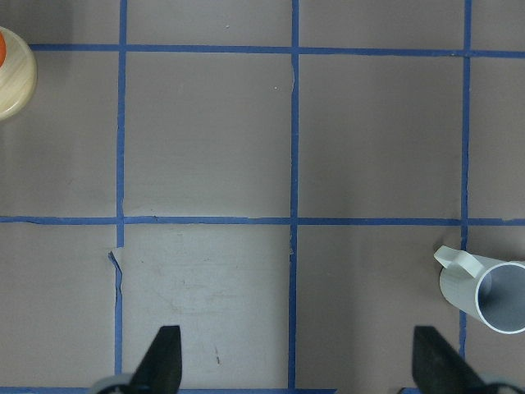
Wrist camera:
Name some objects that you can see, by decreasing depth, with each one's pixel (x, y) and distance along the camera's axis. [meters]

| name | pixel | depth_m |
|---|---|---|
| white mug | [490, 290] | 0.526 |
| light wooden plate | [18, 73] | 0.497 |

